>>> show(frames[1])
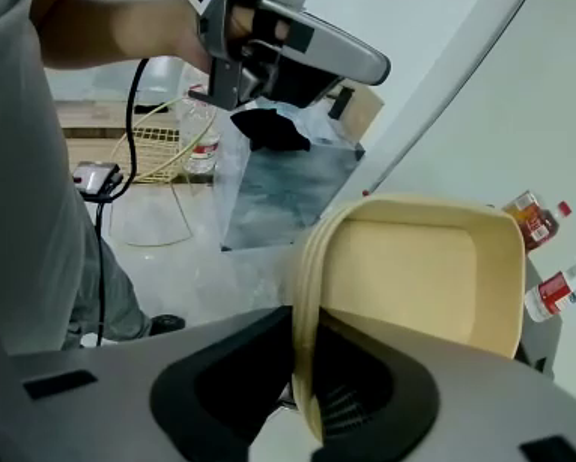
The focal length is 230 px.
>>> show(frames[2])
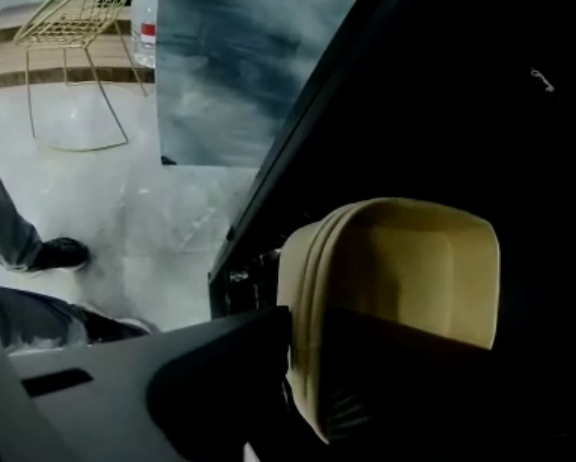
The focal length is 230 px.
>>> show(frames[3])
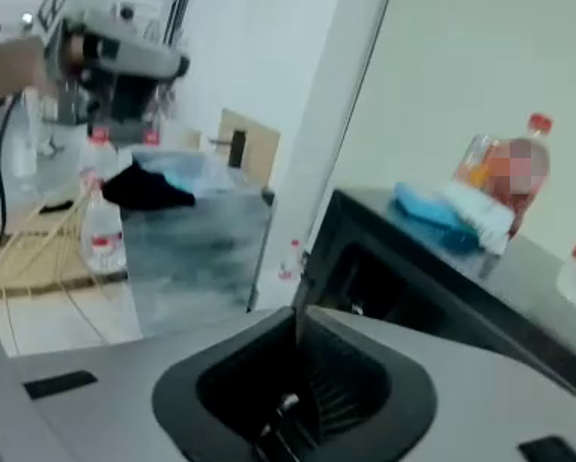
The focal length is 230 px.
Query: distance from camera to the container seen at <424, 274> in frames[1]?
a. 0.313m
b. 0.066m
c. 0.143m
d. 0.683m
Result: c. 0.143m
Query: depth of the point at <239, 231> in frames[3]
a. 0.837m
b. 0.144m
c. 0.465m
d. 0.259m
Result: a. 0.837m
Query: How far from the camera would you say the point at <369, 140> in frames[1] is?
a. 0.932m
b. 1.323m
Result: a. 0.932m
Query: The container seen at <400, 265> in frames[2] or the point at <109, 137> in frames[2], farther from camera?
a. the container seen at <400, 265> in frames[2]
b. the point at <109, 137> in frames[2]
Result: b. the point at <109, 137> in frames[2]
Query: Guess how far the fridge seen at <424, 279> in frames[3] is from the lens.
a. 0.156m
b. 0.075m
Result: a. 0.156m
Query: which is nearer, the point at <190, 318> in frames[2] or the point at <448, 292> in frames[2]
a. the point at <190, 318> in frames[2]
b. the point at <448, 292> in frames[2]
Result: b. the point at <448, 292> in frames[2]
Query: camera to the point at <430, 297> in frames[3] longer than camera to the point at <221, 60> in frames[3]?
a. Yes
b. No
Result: b. No
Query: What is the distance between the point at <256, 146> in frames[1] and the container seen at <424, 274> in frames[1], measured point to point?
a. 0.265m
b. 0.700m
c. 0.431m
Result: b. 0.700m
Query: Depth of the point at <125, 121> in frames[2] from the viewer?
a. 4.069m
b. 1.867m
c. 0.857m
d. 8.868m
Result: c. 0.857m
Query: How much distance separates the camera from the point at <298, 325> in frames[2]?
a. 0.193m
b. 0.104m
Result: b. 0.104m
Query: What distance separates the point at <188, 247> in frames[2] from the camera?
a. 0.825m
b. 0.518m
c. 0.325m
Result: a. 0.825m
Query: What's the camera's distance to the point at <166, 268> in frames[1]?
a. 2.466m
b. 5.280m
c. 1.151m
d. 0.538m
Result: c. 1.151m
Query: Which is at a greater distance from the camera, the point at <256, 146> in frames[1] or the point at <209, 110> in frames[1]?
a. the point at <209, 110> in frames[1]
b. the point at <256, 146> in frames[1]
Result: a. the point at <209, 110> in frames[1]
